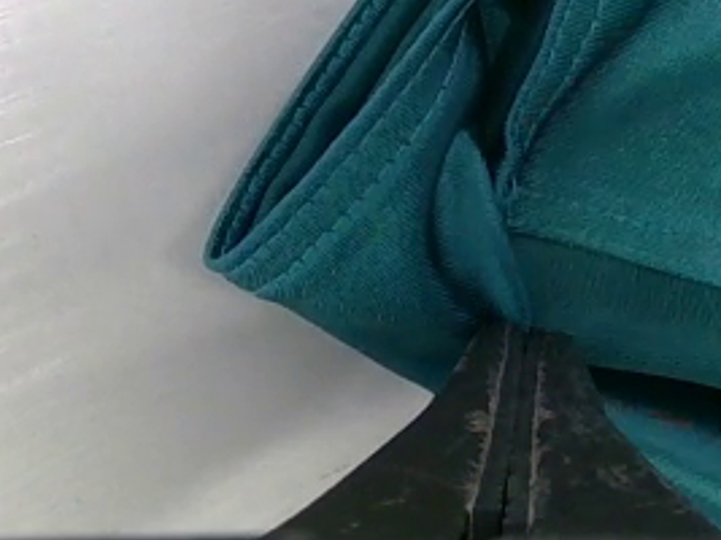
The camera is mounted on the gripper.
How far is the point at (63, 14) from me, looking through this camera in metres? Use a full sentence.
From the lens, the point at (63, 14) is about 0.147 meters away.
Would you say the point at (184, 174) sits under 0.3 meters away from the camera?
Yep.
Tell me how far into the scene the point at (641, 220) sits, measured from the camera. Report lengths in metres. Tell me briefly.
The point at (641, 220) is at a depth of 0.161 meters.
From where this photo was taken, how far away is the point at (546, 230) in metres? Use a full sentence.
In this image, the depth of the point at (546, 230) is roughly 0.158 meters.
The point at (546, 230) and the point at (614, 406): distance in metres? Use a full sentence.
The distance separating the point at (546, 230) and the point at (614, 406) is roughly 0.036 meters.
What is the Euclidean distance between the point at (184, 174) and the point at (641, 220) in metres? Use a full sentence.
In the real scene, the point at (184, 174) and the point at (641, 220) are separated by 0.068 meters, point to point.
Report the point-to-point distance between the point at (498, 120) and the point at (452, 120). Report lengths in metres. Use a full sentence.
The vector from the point at (498, 120) to the point at (452, 120) has a length of 0.008 meters.
